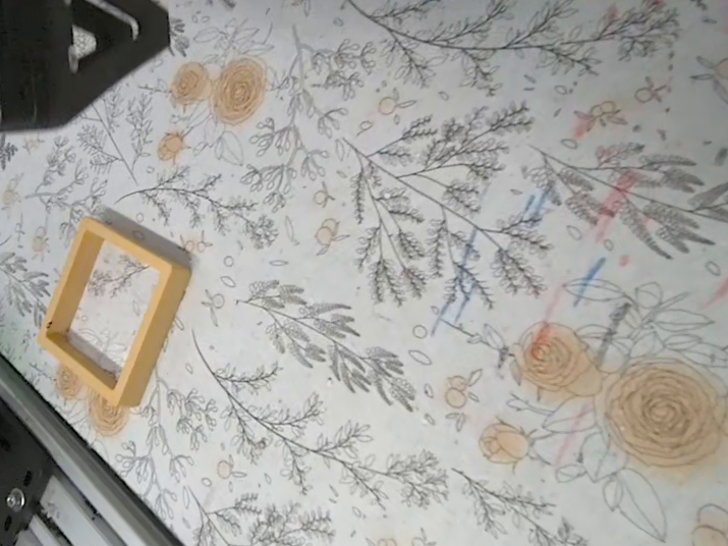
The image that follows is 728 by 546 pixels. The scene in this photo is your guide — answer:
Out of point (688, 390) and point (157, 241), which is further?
point (157, 241)

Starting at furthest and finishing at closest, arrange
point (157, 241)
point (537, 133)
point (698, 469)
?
point (157, 241), point (537, 133), point (698, 469)

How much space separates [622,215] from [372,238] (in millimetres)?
106

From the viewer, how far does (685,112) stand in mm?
328

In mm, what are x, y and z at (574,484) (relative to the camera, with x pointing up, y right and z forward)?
(-81, 79, 319)

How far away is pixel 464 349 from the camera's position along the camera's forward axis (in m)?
0.344

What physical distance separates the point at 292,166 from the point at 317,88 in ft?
0.140

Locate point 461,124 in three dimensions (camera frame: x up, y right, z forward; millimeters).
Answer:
(67, 41, 363)

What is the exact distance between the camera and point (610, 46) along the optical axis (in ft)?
1.127

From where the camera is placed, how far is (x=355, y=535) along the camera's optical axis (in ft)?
1.141

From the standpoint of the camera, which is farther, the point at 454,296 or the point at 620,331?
the point at 454,296

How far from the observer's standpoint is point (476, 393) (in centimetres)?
33.9

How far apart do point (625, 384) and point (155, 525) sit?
256 millimetres

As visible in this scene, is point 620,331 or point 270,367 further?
point 270,367

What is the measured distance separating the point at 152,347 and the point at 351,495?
0.470 feet

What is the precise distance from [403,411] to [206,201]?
167 millimetres

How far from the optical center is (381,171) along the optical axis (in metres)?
0.374

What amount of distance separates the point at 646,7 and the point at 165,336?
0.280m

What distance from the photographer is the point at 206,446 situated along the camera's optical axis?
388mm

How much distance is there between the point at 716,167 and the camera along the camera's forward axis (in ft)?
1.054

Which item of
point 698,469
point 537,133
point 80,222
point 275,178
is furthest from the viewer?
point 80,222

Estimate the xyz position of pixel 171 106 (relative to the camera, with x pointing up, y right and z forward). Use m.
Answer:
(0.103, -0.127, 0.439)

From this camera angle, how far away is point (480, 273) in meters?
0.346
